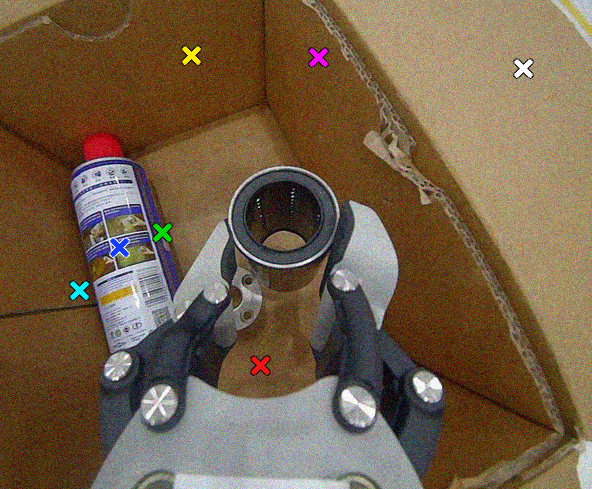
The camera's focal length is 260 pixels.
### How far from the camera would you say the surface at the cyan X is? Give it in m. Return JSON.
{"answer_m": 0.188}

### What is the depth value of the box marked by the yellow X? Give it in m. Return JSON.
{"answer_m": 0.185}

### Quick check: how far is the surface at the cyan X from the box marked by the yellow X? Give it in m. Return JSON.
{"answer_m": 0.205}

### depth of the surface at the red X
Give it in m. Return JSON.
{"answer_m": 0.245}

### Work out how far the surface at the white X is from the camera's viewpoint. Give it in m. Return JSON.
{"answer_m": 0.120}

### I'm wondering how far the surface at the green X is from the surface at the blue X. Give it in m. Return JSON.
{"answer_m": 0.038}

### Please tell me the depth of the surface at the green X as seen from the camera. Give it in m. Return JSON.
{"answer_m": 0.217}

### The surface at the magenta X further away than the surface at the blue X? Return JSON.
{"answer": false}

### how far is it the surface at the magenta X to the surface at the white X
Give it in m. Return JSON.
{"answer_m": 0.106}

